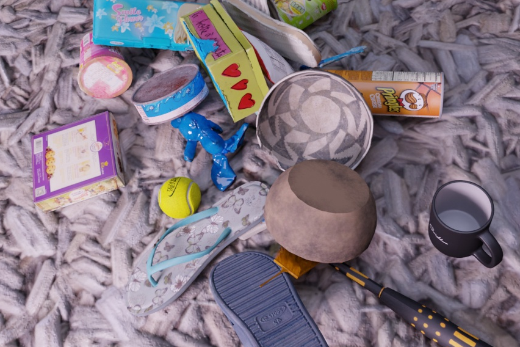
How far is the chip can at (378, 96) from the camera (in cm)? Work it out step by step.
Opposite edges: (329, 72), (442, 75)
Real size across the line of sight ≈ 18.7 cm
Size in pixels = √((442 − 329)² + (75 − 72)²) = 113 px
Focal length ≈ 560 px
Depth = focal length × real size / size in pixels = 560 × 18.7 / 113 = 92.7 cm
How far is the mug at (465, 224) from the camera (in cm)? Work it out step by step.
Opposite edges: (465, 180), (465, 257)
Real size across the line of sight ≈ 10.5 cm
Size in pixels = 257 − 180 = 77 px
Depth = focal length × real size / size in pixels = 560 × 10.5 / 77 = 76.4 cm
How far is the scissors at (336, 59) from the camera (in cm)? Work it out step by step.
Opposite edges: (299, 70), (366, 47)
Real size across the line of sight ≈ 12.5 cm
Size in pixels = √((366 − 299)² + (70 − 47)²) = 71 px
Depth = focal length × real size / size in pixels = 560 × 12.5 / 71 = 98.6 cm
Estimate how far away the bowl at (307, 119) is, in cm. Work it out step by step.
Opposite edges: (256, 119), (373, 119)
Real size across the line of sight ≈ 18.4 cm
Size in pixels = 373 − 256 = 117 px
Depth = focal length × real size / size in pixels = 560 × 18.4 / 117 = 88.1 cm
